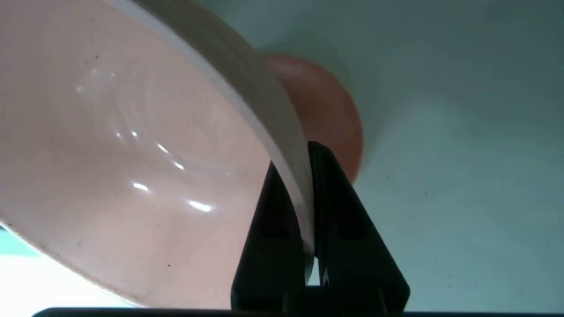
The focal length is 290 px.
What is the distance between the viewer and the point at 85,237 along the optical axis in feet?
0.487

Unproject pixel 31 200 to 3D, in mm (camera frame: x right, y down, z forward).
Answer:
(-121, 20, 138)

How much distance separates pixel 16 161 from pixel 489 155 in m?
0.296

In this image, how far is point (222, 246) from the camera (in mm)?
149

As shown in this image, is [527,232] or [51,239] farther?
[527,232]

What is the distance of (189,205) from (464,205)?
18.7 cm

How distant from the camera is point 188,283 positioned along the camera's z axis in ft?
0.486

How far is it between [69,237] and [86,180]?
0.030m

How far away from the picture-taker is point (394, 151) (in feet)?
0.756

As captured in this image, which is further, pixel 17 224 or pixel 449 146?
pixel 449 146

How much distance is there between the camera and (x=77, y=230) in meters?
0.147

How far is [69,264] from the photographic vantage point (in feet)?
0.473

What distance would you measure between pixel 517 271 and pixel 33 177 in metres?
0.281

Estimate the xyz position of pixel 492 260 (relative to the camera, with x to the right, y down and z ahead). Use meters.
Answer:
(0.137, 0.066, 0.186)

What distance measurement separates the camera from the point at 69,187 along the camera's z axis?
0.483 ft

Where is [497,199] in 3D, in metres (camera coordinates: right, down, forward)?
(0.154, 0.028, 0.203)

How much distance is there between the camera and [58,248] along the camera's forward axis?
0.468ft

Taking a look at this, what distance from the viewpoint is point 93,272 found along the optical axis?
0.147m

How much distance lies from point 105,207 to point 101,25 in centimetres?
9.2

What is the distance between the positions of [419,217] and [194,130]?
16.4cm

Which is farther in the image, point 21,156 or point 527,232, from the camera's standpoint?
point 527,232
